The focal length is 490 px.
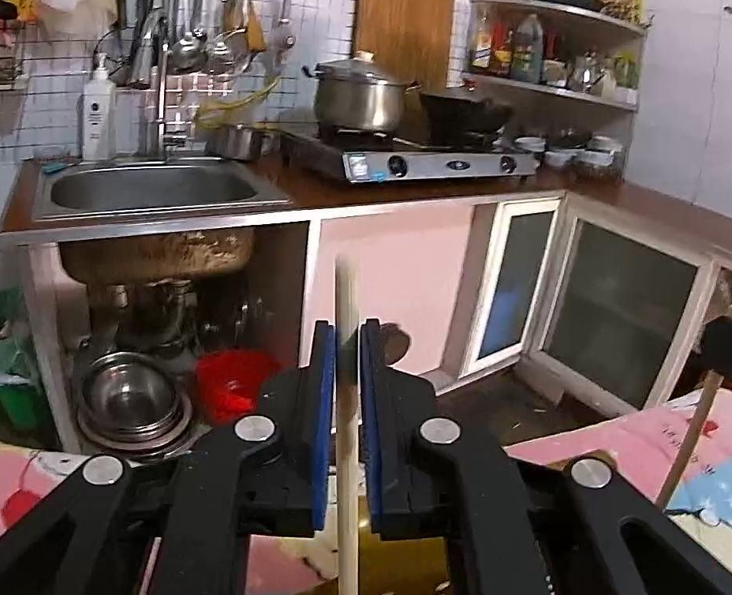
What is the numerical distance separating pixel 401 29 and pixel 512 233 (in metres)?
0.796

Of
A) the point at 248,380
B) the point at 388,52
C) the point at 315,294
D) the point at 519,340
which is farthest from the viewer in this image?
the point at 519,340

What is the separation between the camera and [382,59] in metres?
1.498

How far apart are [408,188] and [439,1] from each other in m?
0.901

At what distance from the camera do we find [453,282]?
1427 millimetres

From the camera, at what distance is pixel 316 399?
90 mm

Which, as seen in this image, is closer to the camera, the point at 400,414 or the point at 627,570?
the point at 627,570

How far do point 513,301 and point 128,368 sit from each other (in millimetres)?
1169

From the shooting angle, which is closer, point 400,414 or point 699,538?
point 400,414

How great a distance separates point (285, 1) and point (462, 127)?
2.118 feet

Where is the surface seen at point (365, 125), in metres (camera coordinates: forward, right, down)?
(1.152, 0.001, -0.422)

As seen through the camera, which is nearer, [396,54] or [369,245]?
[369,245]

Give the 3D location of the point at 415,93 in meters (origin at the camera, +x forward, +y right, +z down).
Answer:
(1.539, 0.172, -0.682)

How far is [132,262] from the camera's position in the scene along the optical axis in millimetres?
868

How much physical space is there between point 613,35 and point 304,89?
4.191ft

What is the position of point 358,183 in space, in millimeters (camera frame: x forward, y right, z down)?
(1136, -17, -270)

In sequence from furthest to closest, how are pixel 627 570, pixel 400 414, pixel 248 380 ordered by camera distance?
pixel 248 380, pixel 400 414, pixel 627 570

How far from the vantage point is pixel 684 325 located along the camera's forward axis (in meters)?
1.187

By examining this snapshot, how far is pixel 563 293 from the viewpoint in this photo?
155.9 centimetres

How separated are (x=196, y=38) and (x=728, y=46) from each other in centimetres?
183.9

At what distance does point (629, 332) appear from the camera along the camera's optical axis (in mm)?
1368

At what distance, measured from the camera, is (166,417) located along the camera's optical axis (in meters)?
1.044

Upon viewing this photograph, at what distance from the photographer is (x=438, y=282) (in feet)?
4.540
